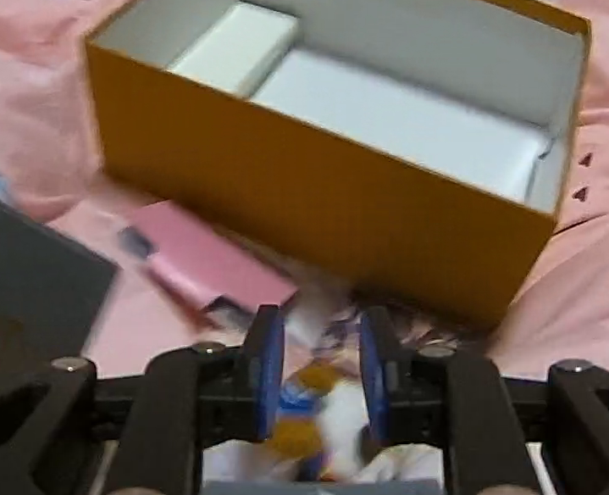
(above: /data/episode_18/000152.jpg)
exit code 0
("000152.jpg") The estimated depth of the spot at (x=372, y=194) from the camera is 345 mm.
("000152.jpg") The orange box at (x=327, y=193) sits 358 mm from the camera.
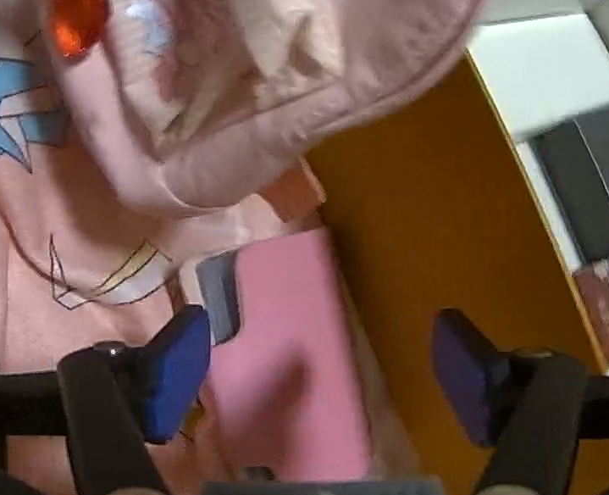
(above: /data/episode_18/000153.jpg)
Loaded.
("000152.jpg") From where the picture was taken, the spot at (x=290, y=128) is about 333 mm away.
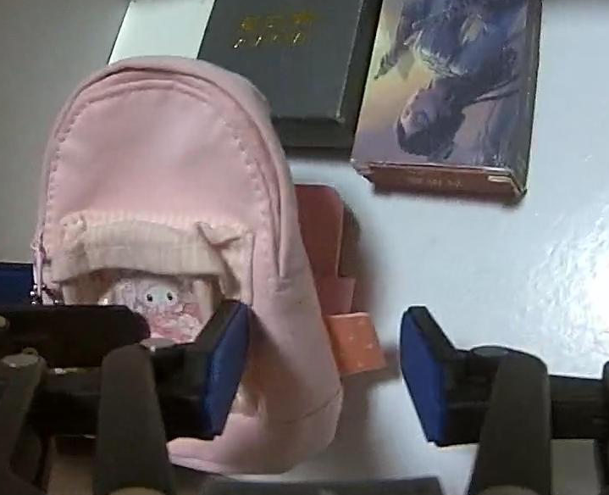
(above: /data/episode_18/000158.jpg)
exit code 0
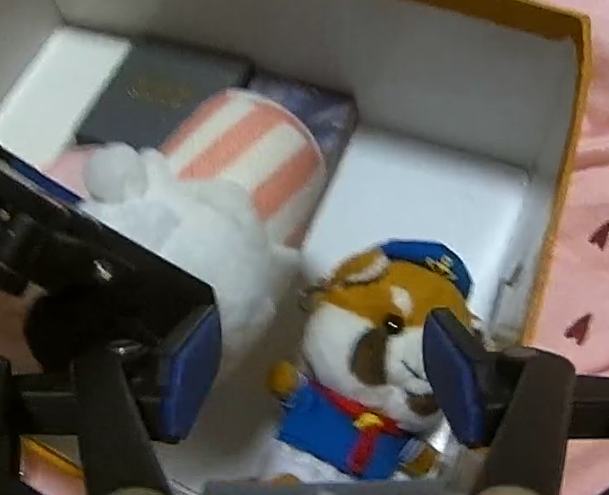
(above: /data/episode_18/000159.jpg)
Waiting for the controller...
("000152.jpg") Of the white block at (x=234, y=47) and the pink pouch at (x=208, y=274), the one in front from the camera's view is the pink pouch.
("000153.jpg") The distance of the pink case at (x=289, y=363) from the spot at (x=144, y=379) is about 122 mm.
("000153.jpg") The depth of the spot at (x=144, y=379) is 100 mm.
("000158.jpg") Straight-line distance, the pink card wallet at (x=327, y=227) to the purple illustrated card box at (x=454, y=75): 68 mm.
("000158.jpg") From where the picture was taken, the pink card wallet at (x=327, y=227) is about 187 mm away.
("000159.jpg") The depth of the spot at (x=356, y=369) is 221 mm.
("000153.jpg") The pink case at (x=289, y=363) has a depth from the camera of 219 mm.
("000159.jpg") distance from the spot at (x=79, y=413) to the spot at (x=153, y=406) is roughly 17 mm
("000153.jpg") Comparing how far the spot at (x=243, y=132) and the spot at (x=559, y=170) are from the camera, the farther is the spot at (x=559, y=170).
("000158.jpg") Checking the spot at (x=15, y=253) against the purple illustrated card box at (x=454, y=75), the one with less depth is the purple illustrated card box at (x=454, y=75).
